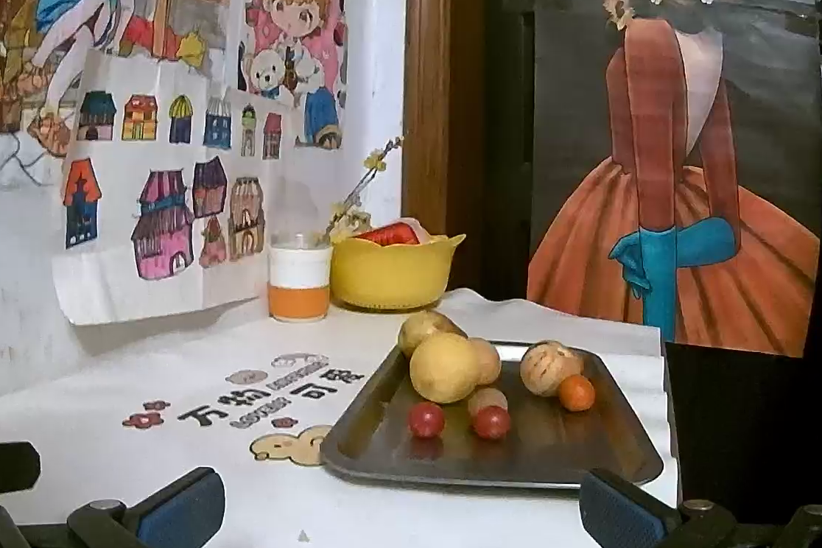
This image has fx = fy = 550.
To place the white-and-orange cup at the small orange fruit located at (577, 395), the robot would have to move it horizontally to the right in the image.
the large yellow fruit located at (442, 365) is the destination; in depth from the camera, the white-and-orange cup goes closer
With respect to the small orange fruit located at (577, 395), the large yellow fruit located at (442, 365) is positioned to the left in the frame.
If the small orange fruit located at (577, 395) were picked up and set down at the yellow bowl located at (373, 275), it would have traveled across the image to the left.
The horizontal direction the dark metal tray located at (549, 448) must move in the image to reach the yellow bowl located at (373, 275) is left.
